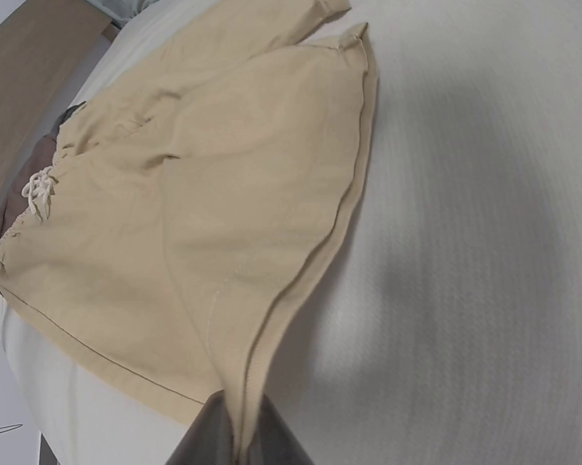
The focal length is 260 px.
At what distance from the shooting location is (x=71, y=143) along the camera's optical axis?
10.97 inches

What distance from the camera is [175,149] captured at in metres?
0.17

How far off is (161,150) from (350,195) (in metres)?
0.14

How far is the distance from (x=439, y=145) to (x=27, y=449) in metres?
1.45

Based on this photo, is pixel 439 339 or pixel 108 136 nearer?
pixel 439 339

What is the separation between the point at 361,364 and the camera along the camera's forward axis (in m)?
0.09

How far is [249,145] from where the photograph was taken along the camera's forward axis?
149 millimetres

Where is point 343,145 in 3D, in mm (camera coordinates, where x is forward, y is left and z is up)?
(119, -25, 39)

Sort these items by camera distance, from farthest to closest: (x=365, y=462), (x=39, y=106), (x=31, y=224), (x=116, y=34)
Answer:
(x=116, y=34), (x=39, y=106), (x=31, y=224), (x=365, y=462)

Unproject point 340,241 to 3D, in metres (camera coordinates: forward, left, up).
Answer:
(0.105, -0.019, -0.003)

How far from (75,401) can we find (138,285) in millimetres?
134

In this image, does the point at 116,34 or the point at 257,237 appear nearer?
the point at 257,237

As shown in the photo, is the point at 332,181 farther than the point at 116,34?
No

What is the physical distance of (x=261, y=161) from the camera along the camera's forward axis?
0.440 ft

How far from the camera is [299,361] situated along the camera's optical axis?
0.325 ft

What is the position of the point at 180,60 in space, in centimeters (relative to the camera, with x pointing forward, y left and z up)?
(25.6, 11.7, 20.0)

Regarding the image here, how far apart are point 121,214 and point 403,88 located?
0.21 meters

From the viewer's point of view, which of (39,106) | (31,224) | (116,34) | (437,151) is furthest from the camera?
(116,34)

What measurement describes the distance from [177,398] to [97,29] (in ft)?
5.09

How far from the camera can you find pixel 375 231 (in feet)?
0.35

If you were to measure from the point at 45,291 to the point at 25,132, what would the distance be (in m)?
1.00

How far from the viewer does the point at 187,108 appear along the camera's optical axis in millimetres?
168

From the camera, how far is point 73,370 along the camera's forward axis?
0.16 meters
